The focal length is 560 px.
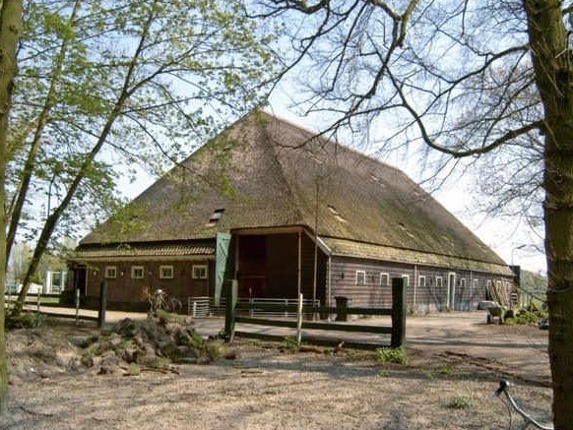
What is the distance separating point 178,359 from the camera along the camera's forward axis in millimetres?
9698

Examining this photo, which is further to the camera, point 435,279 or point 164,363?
point 435,279

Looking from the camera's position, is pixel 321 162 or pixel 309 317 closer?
pixel 321 162

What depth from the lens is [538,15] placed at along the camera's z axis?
3.90m

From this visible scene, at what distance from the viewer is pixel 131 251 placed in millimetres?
26875

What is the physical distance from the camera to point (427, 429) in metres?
5.68

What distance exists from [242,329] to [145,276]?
11.3 m

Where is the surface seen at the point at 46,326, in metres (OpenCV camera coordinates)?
(-6.66, 3.09, 15.45)

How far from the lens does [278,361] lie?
10.3 m

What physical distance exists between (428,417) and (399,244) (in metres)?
22.9

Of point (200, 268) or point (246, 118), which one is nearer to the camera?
point (246, 118)

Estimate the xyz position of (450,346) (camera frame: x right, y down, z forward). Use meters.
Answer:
(3.99, 3.21, 13.58)

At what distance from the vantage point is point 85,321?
720 inches

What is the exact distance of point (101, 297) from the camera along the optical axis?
1601 cm

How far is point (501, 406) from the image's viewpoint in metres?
6.69

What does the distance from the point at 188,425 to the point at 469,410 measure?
10.6 ft

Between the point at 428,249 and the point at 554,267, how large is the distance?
2940 centimetres

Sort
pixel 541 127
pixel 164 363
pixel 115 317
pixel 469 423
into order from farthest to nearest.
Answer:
pixel 115 317
pixel 164 363
pixel 469 423
pixel 541 127

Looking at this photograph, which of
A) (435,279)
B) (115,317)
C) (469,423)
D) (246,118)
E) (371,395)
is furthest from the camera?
(435,279)

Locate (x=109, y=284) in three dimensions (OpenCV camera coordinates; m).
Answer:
(-9.02, 3.57, 28.38)

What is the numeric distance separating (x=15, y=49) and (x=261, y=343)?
833 cm

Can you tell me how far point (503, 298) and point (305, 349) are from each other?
2856 cm

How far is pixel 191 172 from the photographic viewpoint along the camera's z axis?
1561 centimetres
